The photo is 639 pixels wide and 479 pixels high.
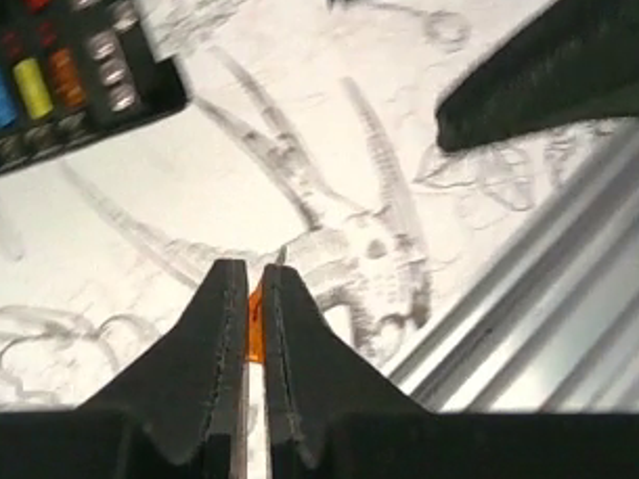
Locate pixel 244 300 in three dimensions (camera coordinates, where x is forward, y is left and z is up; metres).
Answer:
(0.121, 0.011, -0.009)

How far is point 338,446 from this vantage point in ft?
0.115

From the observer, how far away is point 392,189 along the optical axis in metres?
0.373

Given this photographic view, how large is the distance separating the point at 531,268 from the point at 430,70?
0.357 ft

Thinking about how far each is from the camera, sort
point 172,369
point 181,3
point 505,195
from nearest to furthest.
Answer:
1. point 172,369
2. point 181,3
3. point 505,195

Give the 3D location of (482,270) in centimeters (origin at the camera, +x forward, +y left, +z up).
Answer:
(39.5, -7.7, -1.4)

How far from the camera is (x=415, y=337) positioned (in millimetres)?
378

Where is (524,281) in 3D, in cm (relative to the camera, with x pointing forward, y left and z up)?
(40.6, -9.9, -2.0)

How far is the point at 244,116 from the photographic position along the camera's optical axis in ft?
1.120

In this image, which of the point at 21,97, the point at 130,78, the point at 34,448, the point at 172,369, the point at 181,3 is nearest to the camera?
the point at 34,448

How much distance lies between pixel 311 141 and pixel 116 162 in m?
0.086

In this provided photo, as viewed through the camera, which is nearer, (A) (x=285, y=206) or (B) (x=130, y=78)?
(B) (x=130, y=78)

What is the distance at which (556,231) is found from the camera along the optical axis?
16.31 inches

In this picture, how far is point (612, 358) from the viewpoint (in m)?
0.427

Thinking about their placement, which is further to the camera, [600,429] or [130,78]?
[130,78]

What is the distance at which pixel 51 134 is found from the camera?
28.7 centimetres

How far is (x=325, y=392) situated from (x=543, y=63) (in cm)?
6.9

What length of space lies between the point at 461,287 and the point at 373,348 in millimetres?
54

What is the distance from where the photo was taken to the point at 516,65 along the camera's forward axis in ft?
0.427

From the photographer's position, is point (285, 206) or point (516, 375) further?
point (516, 375)

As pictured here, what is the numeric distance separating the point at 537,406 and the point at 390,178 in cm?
13.4

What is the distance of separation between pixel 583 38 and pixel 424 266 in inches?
10.19

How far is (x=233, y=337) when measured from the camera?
10.5 cm
